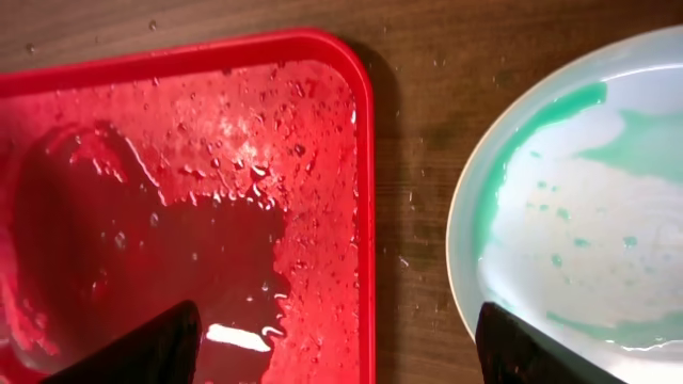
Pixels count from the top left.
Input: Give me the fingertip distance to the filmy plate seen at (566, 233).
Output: 14.2 cm
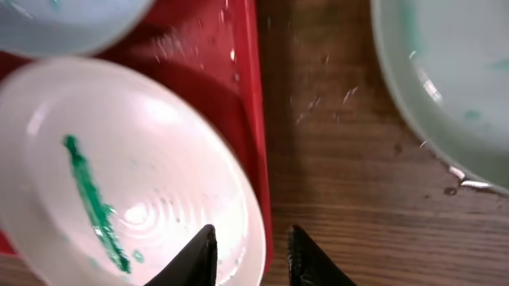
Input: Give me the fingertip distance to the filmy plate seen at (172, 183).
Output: 7.7 cm
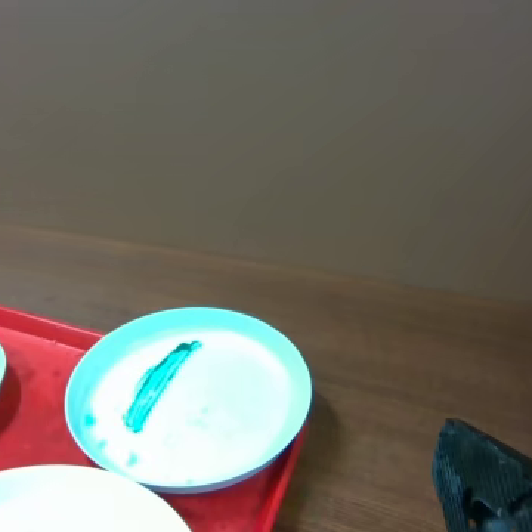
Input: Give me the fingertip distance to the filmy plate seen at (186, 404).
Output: 28.1 cm
